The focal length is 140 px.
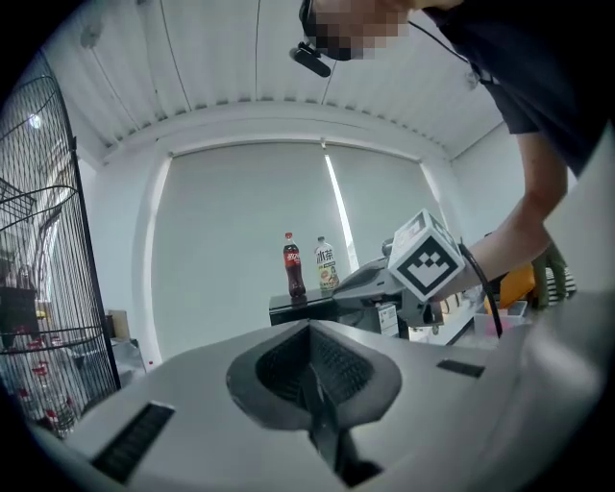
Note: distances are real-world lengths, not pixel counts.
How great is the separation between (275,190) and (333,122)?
1128 millimetres

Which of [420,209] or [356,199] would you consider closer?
[356,199]

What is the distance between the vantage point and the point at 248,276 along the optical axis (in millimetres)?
1073

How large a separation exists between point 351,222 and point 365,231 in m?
0.17

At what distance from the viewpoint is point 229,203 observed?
1.16m

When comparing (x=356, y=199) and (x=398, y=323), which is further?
(x=356, y=199)

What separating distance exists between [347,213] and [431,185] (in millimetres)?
1804

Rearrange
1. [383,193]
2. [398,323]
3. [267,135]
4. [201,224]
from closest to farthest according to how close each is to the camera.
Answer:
[398,323]
[201,224]
[267,135]
[383,193]

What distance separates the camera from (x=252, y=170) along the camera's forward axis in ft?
4.17

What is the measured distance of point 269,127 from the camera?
127.0 cm

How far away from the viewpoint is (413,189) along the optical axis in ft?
5.43

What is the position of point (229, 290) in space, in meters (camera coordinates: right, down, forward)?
(-0.577, 0.320, 1.023)

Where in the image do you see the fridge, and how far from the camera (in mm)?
(303, 307), 348 mm

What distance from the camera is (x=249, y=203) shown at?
3.924 feet

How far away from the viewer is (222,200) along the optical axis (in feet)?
3.80

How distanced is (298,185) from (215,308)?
4.205ft

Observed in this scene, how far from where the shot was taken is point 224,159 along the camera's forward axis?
4.087ft

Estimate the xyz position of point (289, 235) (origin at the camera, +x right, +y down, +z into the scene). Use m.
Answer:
(-0.060, -0.053, 0.585)
